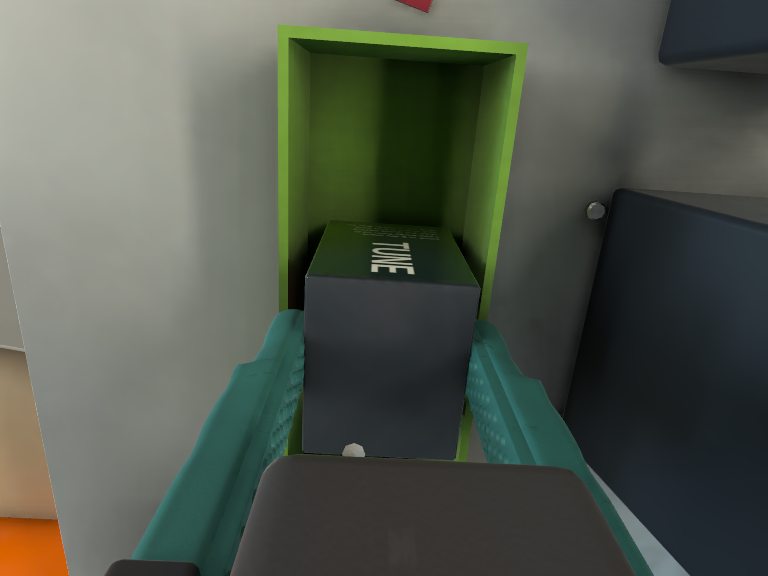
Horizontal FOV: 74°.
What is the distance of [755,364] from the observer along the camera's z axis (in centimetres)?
14.8

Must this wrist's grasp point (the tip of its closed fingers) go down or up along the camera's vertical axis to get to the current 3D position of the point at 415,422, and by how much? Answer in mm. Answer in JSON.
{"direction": "down", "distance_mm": 25}

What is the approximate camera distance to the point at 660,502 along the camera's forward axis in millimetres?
184

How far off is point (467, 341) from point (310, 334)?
0.045 m

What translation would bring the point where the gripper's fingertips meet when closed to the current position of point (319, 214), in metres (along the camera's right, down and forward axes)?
(-0.027, -0.046, 0.037)

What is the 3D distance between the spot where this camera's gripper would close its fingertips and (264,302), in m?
0.076

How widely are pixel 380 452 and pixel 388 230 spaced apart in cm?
8.2

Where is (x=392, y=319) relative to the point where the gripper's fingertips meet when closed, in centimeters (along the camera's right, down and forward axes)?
(0.2, -0.8, -2.4)

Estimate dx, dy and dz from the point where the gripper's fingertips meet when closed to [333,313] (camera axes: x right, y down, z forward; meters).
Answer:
(-0.015, -0.009, -0.025)

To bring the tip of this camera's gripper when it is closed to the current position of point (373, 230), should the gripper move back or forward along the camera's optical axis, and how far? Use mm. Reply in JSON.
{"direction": "forward", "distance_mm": 24}

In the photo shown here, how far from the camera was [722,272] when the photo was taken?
15.7cm

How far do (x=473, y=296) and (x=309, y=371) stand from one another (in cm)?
5.3

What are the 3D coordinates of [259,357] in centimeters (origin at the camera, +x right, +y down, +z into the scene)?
(-3.3, 1.8, 13.2)

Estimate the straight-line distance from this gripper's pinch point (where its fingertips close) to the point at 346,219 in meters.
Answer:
0.061

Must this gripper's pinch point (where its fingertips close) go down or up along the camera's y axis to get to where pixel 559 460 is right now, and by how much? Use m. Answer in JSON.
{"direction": "down", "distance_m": 0.017}

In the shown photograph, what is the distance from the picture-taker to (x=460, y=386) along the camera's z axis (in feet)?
0.498

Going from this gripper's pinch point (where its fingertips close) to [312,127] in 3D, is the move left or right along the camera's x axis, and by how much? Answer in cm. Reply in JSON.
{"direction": "left", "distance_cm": 2.8}

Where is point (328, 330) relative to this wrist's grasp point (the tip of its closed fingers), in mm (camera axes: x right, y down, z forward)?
(-17, -4, -23)

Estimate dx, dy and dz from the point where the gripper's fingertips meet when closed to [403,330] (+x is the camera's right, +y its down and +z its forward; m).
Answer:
(0.005, -0.004, -0.023)

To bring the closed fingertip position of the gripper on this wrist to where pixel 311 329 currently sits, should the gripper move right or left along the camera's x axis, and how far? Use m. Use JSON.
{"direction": "left", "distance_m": 0.021}
